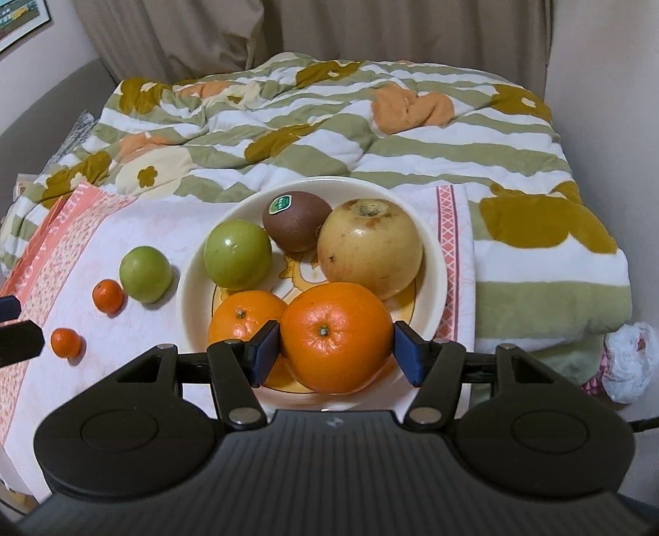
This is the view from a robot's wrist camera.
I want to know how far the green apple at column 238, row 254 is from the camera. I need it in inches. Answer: About 8.5 inches
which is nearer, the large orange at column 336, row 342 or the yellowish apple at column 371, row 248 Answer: The large orange
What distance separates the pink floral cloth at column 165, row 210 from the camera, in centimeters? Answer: About 35.5 centimeters
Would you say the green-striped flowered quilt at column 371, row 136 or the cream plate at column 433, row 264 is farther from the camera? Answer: The green-striped flowered quilt
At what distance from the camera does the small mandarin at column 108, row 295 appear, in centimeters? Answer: About 24.6 centimeters
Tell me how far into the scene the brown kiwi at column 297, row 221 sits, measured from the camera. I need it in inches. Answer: About 9.2 inches
